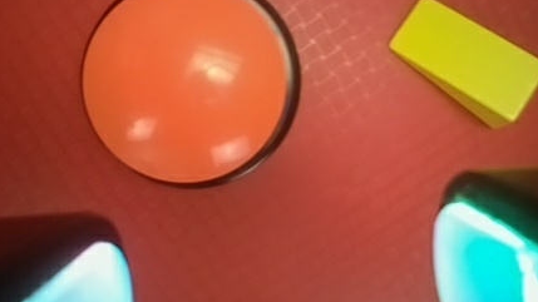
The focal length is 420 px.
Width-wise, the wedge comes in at 33mm.
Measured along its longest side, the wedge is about 63mm.
